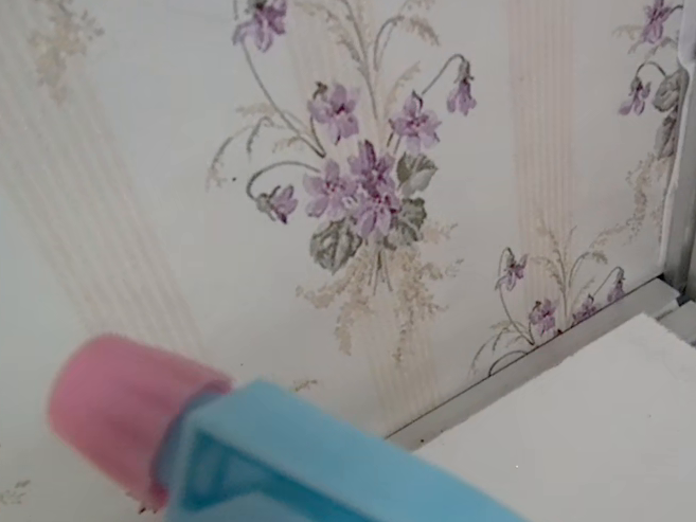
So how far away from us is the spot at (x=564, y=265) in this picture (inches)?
In this image, the depth of the spot at (x=564, y=265) is roughly 16.5 inches.
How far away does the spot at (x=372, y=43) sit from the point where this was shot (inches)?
The z-distance from the camera to the spot at (x=372, y=43) is 12.4 inches.
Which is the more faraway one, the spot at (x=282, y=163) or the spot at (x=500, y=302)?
Of the pair the spot at (x=282, y=163) and the spot at (x=500, y=302), the one farther out is the spot at (x=500, y=302).
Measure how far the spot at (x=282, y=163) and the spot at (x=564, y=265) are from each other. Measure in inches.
A straight line from the spot at (x=282, y=163) to the spot at (x=564, y=265) would be 7.4 inches long.
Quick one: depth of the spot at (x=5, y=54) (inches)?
The z-distance from the camera to the spot at (x=5, y=54) is 10.3 inches.
